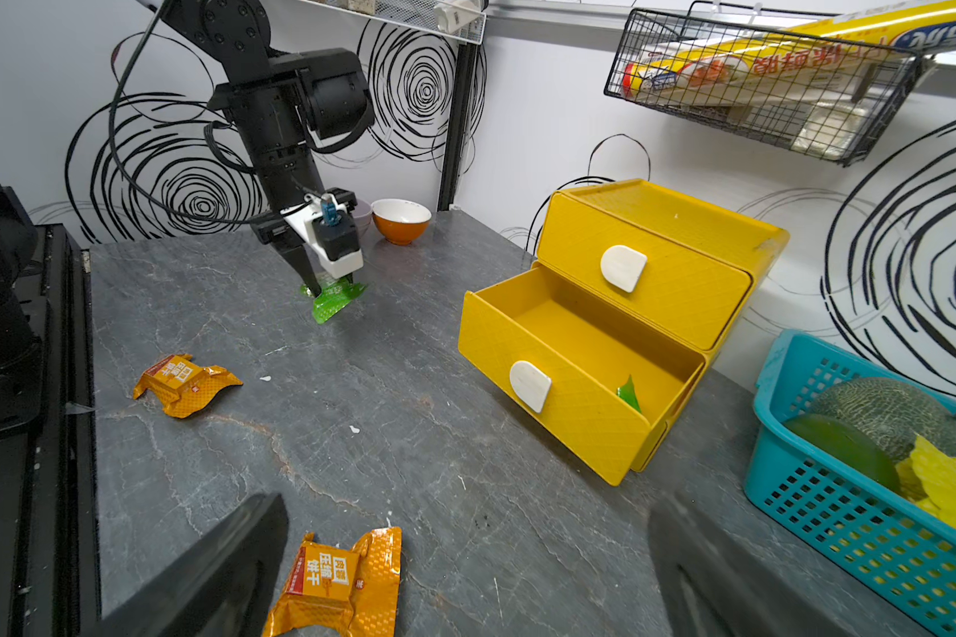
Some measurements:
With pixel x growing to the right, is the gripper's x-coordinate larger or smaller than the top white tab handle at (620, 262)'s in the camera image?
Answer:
Smaller.
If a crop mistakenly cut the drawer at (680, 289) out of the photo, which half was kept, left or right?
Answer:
Left.
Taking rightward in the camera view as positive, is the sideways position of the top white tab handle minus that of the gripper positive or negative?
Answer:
Positive.
